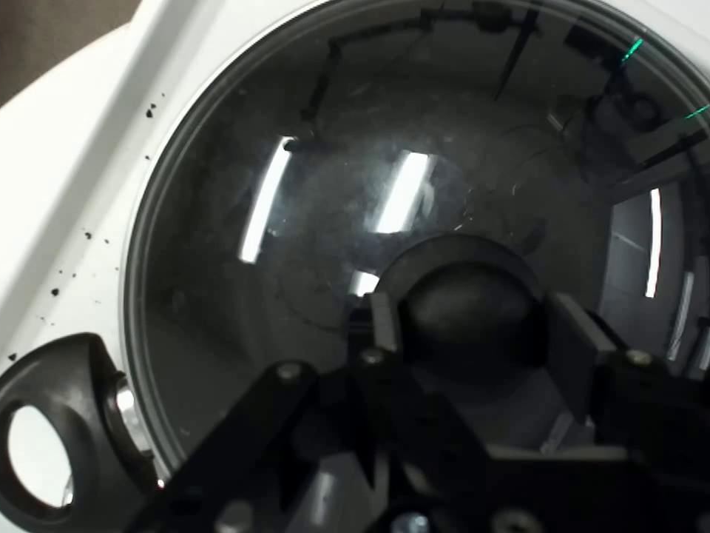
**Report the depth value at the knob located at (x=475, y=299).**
17.2cm.

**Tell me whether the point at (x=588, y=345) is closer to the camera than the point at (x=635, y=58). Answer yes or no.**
Yes.

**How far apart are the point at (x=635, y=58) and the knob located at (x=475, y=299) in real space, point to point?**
12.9cm.

